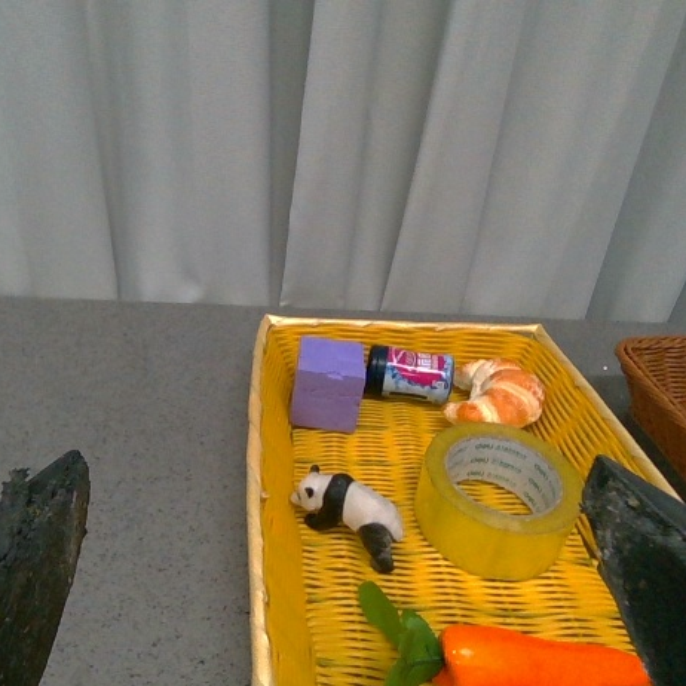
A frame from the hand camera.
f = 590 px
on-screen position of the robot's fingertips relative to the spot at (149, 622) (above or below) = above
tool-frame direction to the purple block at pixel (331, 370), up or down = down
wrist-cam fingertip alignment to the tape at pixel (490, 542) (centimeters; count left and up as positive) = (-13.3, -23.2)
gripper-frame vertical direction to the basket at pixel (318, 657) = down
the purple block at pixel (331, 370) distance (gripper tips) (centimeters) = 39.9
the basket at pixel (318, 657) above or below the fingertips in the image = below
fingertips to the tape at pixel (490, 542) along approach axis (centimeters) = 20.2
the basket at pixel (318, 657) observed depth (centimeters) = 35.0
